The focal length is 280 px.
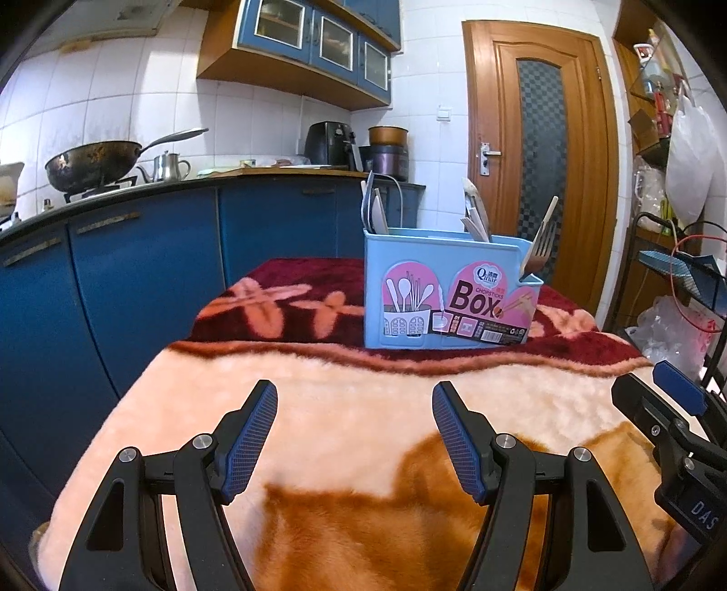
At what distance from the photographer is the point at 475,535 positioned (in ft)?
0.318

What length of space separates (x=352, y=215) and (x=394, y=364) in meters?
0.925

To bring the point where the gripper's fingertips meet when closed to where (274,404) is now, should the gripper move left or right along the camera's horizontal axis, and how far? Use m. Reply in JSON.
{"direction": "left", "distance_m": 0.036}

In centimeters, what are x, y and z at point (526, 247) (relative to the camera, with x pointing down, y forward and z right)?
(-7.4, 27.6, 19.6)

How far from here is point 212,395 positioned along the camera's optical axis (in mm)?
190

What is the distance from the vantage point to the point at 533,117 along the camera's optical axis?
0.963 meters

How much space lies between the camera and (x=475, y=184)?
1.257m

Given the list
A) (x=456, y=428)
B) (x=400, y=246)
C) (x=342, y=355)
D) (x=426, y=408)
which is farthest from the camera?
(x=342, y=355)

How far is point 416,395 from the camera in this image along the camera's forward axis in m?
0.200

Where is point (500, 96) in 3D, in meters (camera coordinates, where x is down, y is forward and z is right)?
(-1.107, 0.986, 0.735)

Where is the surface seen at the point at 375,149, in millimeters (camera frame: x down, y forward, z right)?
(-863, 1327, 100)

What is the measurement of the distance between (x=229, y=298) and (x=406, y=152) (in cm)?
141.8

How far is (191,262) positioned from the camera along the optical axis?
22.95 inches

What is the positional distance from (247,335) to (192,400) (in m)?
0.116

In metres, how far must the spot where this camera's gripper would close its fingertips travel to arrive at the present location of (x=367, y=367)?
0.105

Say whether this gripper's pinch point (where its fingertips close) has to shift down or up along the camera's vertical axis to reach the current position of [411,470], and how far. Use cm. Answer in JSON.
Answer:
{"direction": "down", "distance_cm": 5.7}

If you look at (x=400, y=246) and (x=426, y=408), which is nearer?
(x=426, y=408)

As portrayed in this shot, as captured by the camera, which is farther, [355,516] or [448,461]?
[448,461]

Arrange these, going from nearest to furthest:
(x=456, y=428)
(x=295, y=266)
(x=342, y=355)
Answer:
1. (x=456, y=428)
2. (x=342, y=355)
3. (x=295, y=266)

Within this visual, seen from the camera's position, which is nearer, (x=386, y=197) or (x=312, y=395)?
(x=312, y=395)

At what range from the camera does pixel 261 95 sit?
100.9cm

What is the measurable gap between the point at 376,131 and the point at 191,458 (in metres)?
1.626

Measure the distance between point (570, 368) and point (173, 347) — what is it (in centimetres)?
40.8

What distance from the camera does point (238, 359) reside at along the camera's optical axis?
0.235 metres

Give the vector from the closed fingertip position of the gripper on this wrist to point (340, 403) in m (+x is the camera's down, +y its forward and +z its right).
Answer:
(0.031, 0.063, -0.012)

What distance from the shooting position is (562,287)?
3.998 ft

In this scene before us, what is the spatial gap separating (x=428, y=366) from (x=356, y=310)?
13.2 centimetres
